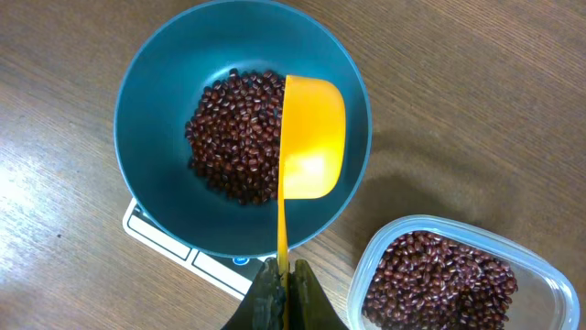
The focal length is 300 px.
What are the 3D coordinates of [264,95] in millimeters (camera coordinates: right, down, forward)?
(-22, -58, 250)

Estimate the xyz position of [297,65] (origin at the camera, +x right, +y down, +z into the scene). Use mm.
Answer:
(5, -78, 236)

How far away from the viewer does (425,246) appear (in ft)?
0.791

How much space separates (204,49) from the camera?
228 millimetres

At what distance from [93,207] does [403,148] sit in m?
0.317

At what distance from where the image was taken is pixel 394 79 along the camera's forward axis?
0.947ft

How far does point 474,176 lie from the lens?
288 millimetres

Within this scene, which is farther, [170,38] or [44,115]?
[44,115]

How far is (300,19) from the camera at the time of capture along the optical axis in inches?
7.53

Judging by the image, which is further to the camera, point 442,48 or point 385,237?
point 442,48

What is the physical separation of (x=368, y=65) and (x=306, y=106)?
0.193 metres

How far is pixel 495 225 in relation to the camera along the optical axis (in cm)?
28.8

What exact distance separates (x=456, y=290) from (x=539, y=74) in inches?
8.68

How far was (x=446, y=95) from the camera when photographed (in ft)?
0.943

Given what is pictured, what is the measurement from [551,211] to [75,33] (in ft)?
1.658

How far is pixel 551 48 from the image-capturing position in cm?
28.4

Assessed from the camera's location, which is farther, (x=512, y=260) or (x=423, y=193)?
(x=423, y=193)

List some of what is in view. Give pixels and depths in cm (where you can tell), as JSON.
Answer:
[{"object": "yellow scoop", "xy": [312, 137]}, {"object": "teal-blue bowl", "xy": [156, 119], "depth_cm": 22.5}]
